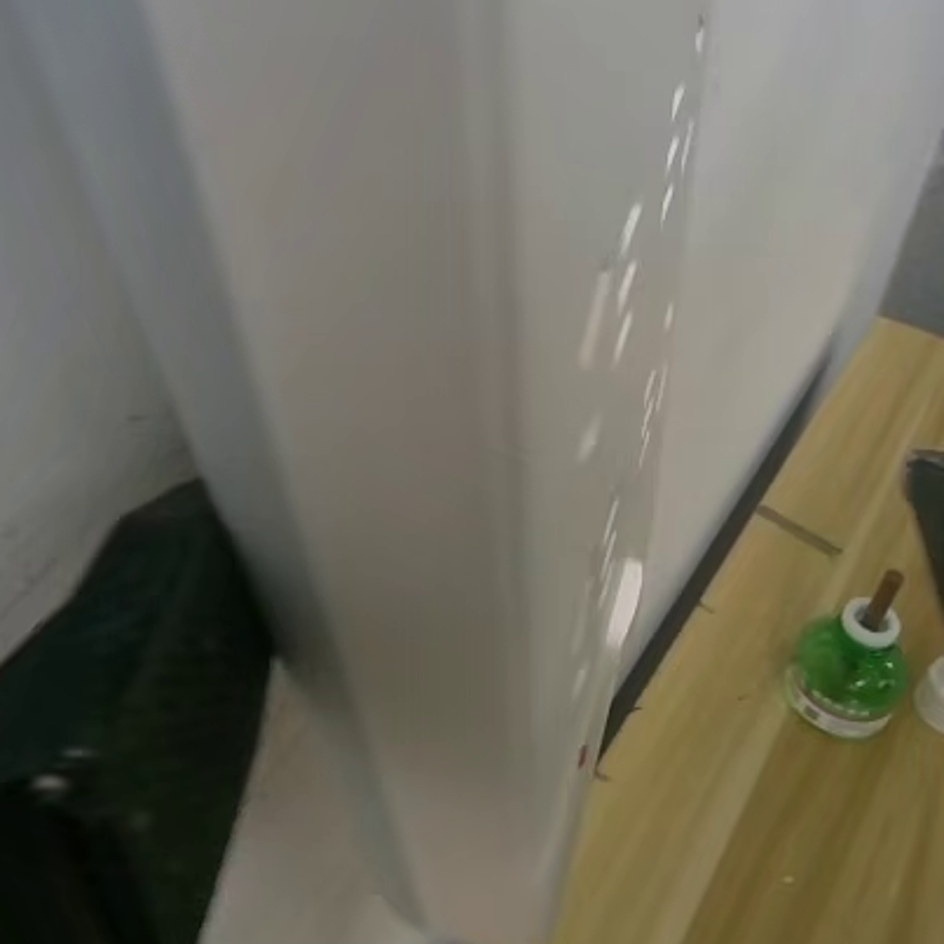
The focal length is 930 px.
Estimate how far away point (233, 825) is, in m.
0.07
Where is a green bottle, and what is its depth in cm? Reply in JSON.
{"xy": [846, 678], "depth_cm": 35.0}
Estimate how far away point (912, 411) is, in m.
0.53
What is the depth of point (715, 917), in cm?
30.8
